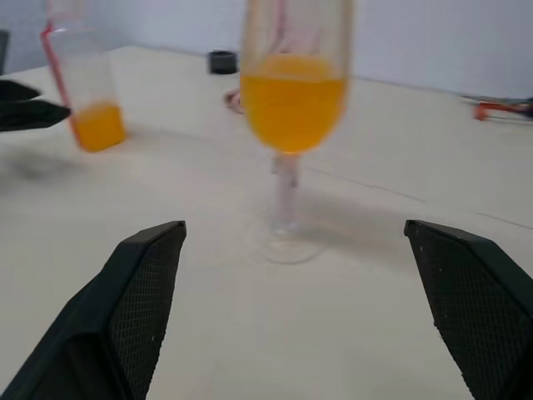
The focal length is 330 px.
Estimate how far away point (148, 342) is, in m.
0.07
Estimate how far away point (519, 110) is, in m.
0.52
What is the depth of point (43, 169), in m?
0.36
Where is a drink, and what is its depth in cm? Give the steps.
Location: (98, 127)
Edges: (77, 134), (122, 119)
Apparent size = √((122 - 77)² + (134 - 119)²) = 47 px
True size ≈ 5.6 cm
Depth = focal length · true size / apparent size = 330 · 5.6 / 47 = 39.3 cm
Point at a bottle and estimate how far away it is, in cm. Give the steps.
Location: (78, 58)
Edges: (56, 81), (109, 63)
Apparent size = √((109 - 56)² + (81 - 63)²) = 56 px
True size ≈ 6.2 cm
Depth = focal length · true size / apparent size = 330 · 6.2 / 56 = 36.5 cm
